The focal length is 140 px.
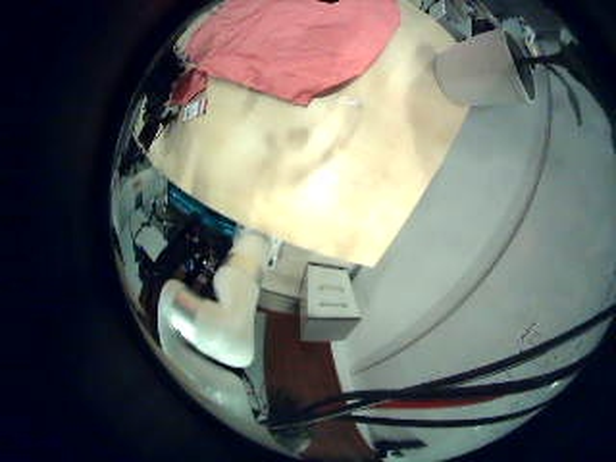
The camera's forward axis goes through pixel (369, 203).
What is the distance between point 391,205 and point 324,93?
29.5cm

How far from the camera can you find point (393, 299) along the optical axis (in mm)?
819

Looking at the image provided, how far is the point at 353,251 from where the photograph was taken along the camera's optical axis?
38.8 cm

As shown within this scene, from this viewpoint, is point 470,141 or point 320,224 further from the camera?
point 470,141

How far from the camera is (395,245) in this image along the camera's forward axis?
979 mm

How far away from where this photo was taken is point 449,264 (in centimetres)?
64.1

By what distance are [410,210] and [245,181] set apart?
1.361 ft

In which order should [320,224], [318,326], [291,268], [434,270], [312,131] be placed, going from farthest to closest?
[291,268], [318,326], [434,270], [320,224], [312,131]

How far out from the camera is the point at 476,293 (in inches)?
18.41

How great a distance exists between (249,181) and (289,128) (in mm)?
141

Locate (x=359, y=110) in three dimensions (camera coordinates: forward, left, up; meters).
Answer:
(0.266, 0.021, 0.191)

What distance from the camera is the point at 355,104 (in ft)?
0.848

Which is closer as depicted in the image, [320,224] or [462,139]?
[320,224]

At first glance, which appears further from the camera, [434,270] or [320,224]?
[434,270]

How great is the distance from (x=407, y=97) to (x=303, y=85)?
0.736 ft

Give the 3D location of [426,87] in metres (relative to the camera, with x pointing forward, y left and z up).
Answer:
(0.282, -0.141, 0.287)

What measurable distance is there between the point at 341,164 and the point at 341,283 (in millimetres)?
1108

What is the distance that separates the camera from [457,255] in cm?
62.8

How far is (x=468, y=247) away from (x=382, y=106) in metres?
0.698

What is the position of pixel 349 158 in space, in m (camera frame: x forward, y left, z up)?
(0.297, 0.042, 0.095)

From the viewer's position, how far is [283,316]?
3.445ft

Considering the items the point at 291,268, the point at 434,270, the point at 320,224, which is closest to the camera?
the point at 320,224

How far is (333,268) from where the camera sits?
1226 millimetres
